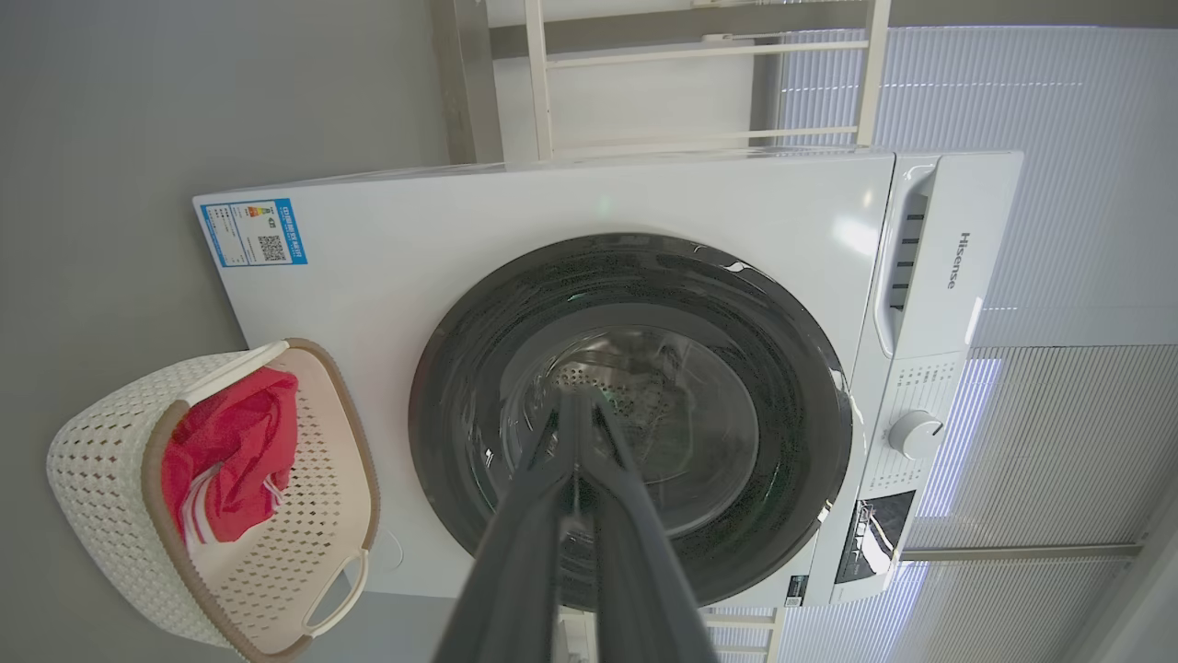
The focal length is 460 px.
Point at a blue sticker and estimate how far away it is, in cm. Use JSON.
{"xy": [251, 226], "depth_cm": 44.0}
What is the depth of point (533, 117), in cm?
96.7
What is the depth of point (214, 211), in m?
0.438
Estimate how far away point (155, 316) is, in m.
0.405
